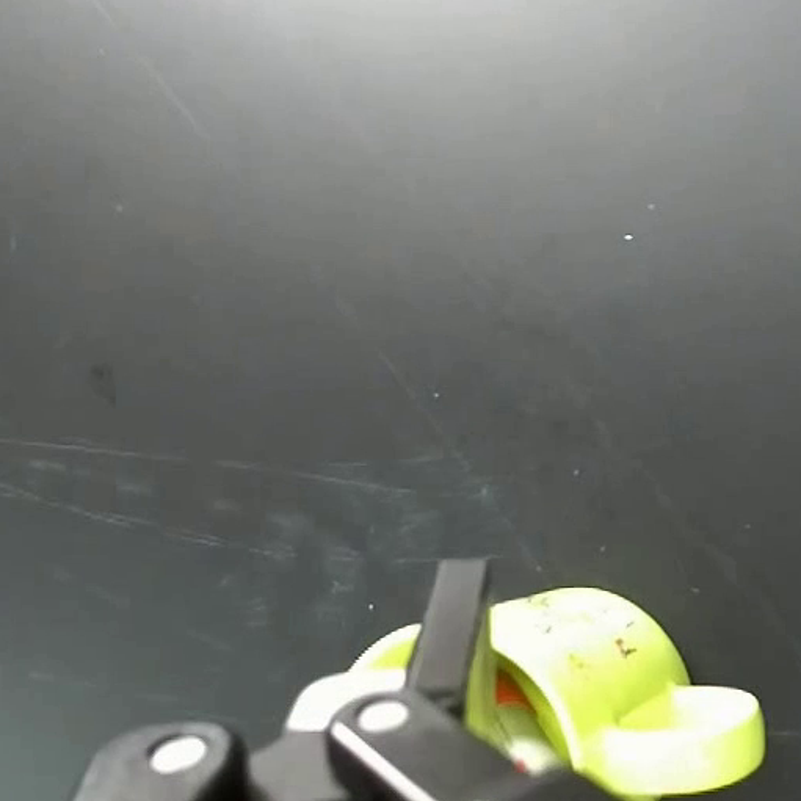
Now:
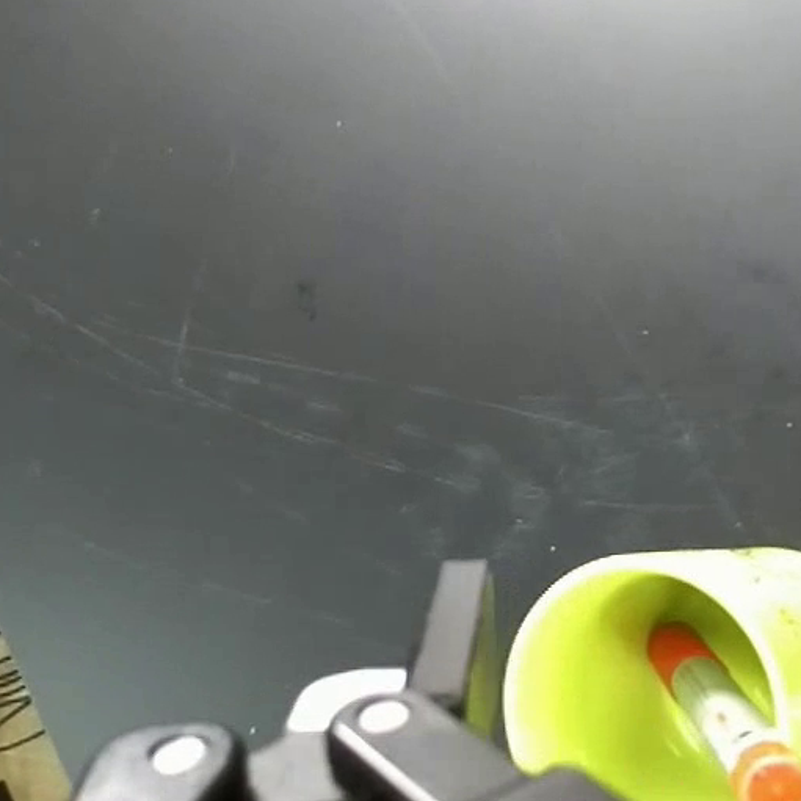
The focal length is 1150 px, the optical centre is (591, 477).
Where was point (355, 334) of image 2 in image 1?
[156, 414]
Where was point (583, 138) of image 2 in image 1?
[360, 212]
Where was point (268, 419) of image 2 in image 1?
[77, 503]
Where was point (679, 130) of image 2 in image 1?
[448, 202]
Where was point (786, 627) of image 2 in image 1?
[574, 672]
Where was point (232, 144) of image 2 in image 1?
[12, 232]
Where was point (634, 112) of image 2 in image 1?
[404, 185]
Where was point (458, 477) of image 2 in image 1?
[272, 545]
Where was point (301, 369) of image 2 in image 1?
[106, 451]
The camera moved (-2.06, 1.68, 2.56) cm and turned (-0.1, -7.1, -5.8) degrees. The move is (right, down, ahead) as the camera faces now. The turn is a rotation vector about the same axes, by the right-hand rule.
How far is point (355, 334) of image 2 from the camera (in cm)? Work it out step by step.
In image 1: (156, 414)
Lens distortion: small
Corrected for the turn = (156, 414) rotated by (0.1, 7.1, 5.8) degrees = (320, 379)
Shift in y = 379 − 334 = 45 px
Pixels from centre = 379 − 477 = -98 px
Depth = (focal length × move down − pixels from centre × move ahead) / shift = (1150 × 1.68 − (-98) × 2.56) / 45 = (1932 − (-250.88)) / 45 = 2182.88 / 45 = 48.5 cm
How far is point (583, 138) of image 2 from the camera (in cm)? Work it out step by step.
In image 1: (360, 212)
Lens distortion: small
Corrected for the turn = (360, 212) rotated by (0.1, 7.1, 5.8) degrees = (533, 199)
Shift in y = 199 − 138 = 61 px
Pixels from centre = 199 − 477 = -278 px
Depth = (focal length × move down − pixels from centre × move ahead) / shift = (1150 × 1.68 − (-278) × 2.56) / 61 = (1932 − (-711.68)) / 61 = 2643.68 / 61 = 43.3 cm
